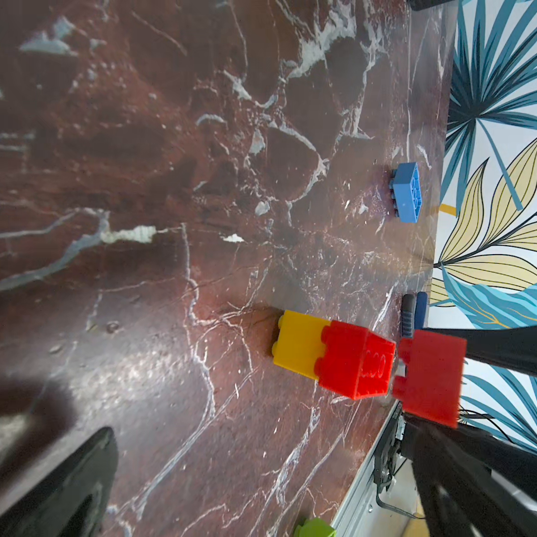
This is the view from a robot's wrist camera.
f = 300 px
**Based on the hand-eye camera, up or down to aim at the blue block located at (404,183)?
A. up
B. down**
A. up

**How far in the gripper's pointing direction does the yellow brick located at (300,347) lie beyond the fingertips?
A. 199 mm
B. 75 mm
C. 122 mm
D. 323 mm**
B. 75 mm

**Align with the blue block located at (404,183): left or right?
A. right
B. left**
A. right

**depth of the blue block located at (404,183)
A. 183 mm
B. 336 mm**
B. 336 mm

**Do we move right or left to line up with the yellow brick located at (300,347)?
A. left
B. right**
B. right

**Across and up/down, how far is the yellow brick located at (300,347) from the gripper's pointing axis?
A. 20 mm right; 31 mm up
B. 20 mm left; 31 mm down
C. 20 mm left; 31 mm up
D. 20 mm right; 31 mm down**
D. 20 mm right; 31 mm down

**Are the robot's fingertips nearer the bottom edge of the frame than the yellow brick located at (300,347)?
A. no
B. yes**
B. yes

